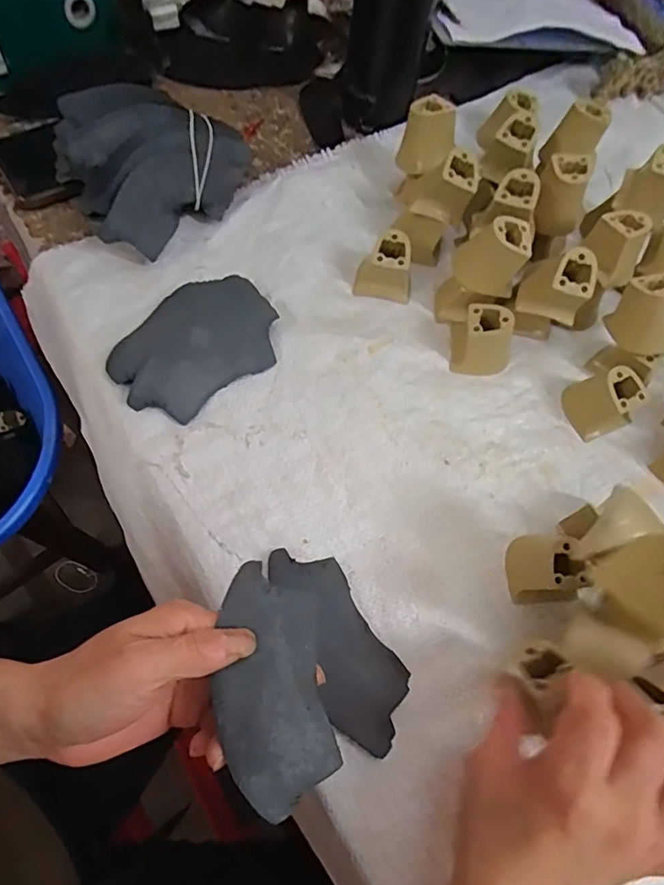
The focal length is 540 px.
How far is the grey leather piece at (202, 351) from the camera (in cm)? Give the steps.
Edges: (127, 402), (271, 306)
True size ≈ 12.5 cm
Size in the image = √((271 − 127)² + (402 − 306)²) = 173 px
Depth = focal length × true size ÷ size in the image = 540 × 12.5 ÷ 173 = 39.0 cm
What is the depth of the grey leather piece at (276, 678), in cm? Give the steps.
Edges: (247, 562), (291, 815)
True size ≈ 12.1 cm
Size in the image = √((291 − 247)² + (815 − 562)²) = 257 px
Depth = focal length × true size ÷ size in the image = 540 × 12.1 ÷ 257 = 25.4 cm
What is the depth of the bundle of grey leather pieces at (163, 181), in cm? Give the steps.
Edges: (56, 165), (252, 165)
True size ≈ 14.9 cm
Size in the image = 252 − 56 = 196 px
Depth = focal length × true size ÷ size in the image = 540 × 14.9 ÷ 196 = 41.1 cm
